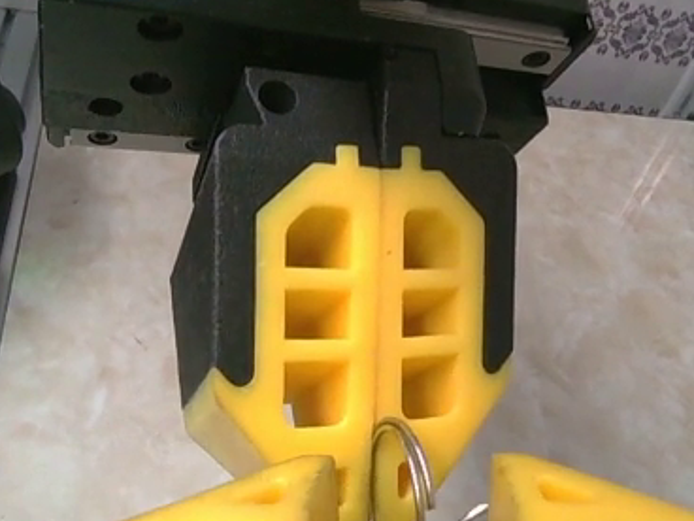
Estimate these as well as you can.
Does the spot at (x=44, y=403) lie beyond 0.2 m of the camera? Format: JSON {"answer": true}
Compute the depth of the spot at (x=127, y=287) in camera coordinates. Give it in meters. Format: JSON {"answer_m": 0.504}
Please tell me the depth of the spot at (x=572, y=34) as seen from the camera. Give it in meters. Format: JSON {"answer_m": 0.148}
delta depth the spot at (x=99, y=391) vs the spot at (x=491, y=342)? Give it in meters. Format: JSON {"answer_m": 0.324}
